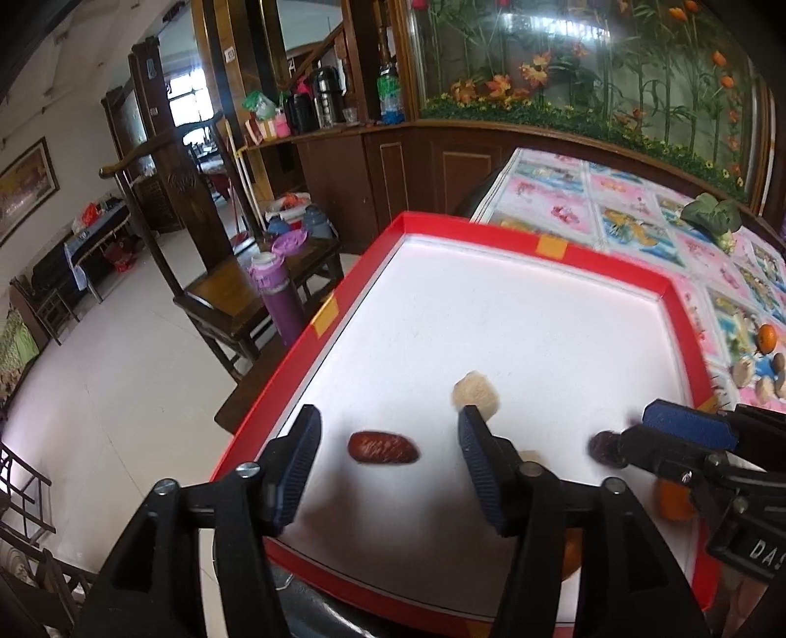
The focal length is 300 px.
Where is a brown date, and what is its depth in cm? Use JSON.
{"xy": [367, 446], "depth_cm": 13.0}
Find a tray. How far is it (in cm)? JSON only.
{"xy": [577, 335], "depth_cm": 18.0}
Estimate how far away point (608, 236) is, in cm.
28.3
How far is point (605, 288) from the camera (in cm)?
21.1
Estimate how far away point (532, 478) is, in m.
0.069
